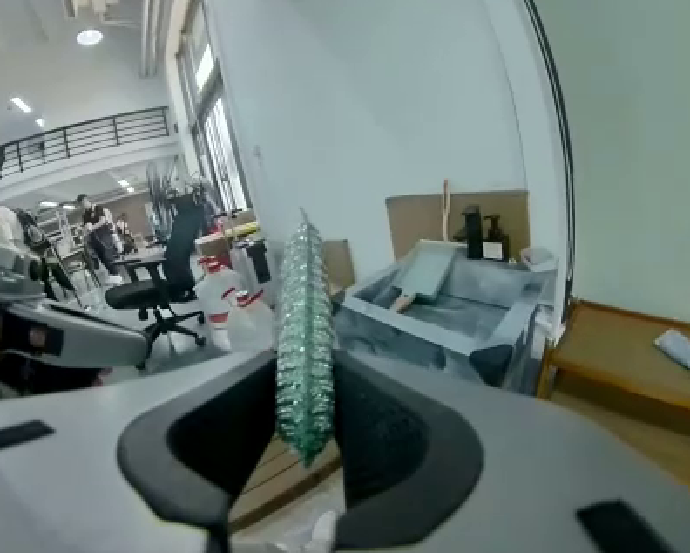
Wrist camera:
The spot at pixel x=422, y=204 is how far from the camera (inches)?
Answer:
I'd estimate 40.5 in.
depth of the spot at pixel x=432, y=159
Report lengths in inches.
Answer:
It's 36.6 in away.
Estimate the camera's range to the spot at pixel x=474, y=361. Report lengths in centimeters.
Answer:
I'd estimate 48.0 cm.
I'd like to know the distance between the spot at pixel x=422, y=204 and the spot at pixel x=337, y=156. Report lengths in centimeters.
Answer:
About 57.8 cm apart.
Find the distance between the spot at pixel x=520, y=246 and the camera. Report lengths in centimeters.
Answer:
Around 78.7 cm.
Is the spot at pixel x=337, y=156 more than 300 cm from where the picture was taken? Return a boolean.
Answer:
false
